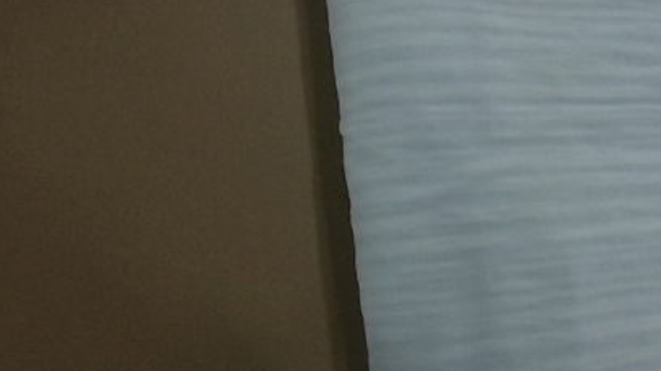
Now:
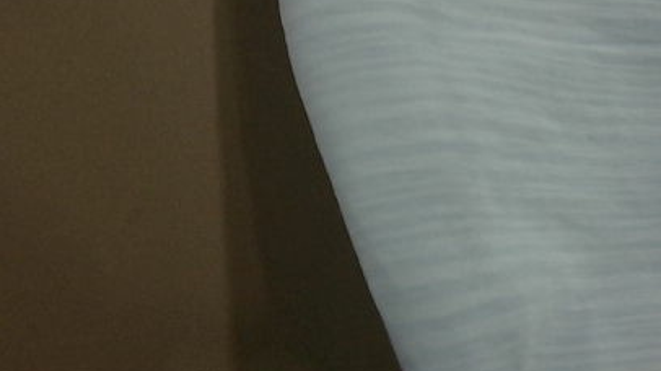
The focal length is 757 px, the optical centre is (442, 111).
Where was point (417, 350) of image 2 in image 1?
out of view
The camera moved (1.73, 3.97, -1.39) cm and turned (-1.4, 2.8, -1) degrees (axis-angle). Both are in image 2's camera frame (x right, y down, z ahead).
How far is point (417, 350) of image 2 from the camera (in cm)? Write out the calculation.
Match in image 1: out of view, so can't triangulate
Depth by eye: about 15.4 cm
